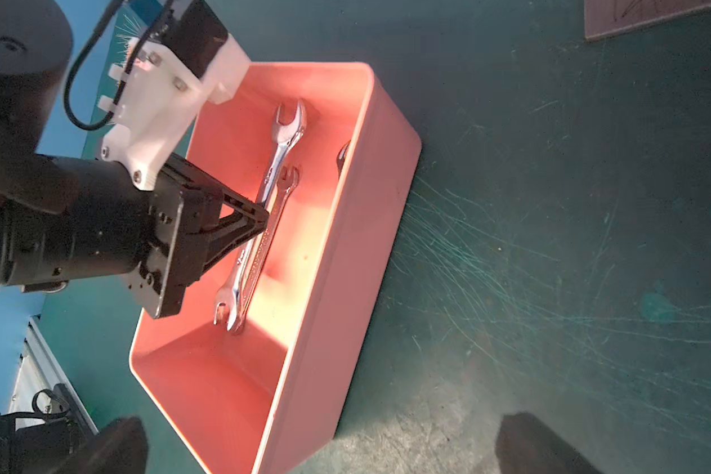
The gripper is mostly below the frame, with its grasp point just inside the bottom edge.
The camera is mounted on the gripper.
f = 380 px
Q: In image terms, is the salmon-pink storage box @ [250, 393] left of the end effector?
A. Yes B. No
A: A
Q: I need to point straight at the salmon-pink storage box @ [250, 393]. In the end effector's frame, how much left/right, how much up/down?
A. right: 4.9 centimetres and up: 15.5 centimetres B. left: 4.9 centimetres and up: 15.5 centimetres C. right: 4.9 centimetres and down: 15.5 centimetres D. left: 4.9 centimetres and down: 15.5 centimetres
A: D
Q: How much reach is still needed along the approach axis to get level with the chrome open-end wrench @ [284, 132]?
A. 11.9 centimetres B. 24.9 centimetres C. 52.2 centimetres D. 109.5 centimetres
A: B
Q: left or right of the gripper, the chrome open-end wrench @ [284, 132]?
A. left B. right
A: A
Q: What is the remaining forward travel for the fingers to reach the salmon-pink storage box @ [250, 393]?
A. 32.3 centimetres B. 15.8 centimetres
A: B
